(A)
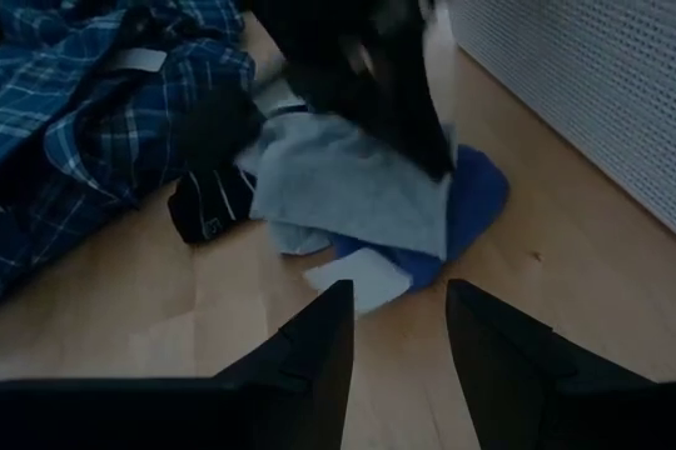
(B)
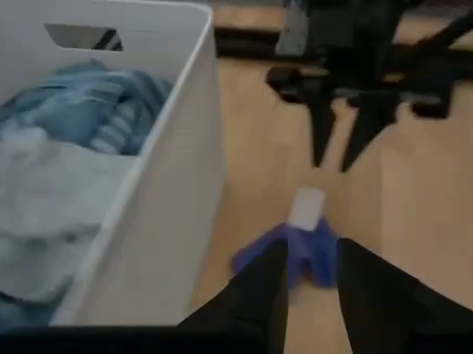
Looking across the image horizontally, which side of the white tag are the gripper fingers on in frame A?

right

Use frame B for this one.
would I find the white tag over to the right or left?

right

